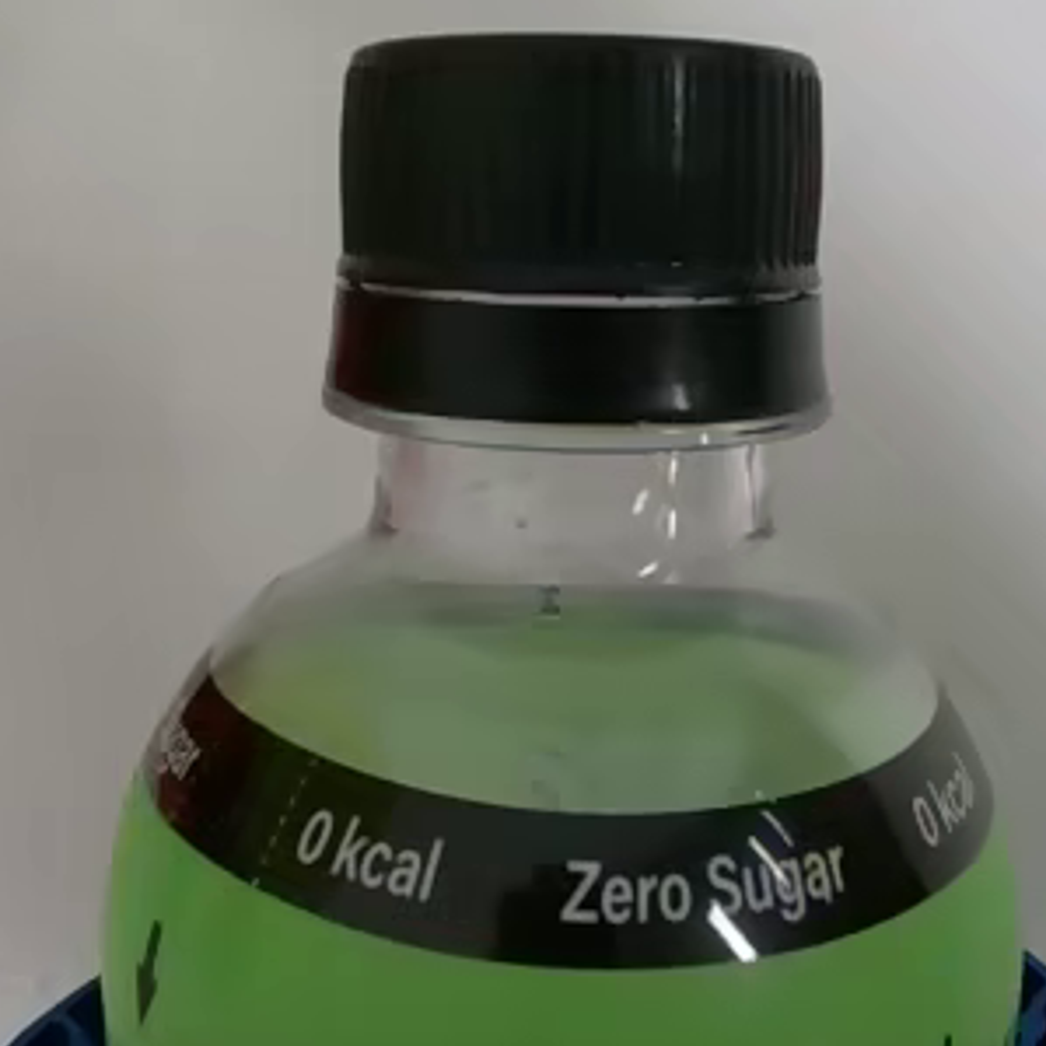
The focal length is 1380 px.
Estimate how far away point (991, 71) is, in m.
0.14
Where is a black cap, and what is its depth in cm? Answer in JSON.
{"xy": [488, 229], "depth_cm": 10.1}
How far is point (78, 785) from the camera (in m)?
0.17
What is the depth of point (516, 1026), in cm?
9.0
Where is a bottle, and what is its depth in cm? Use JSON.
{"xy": [543, 1012], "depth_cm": 9.0}
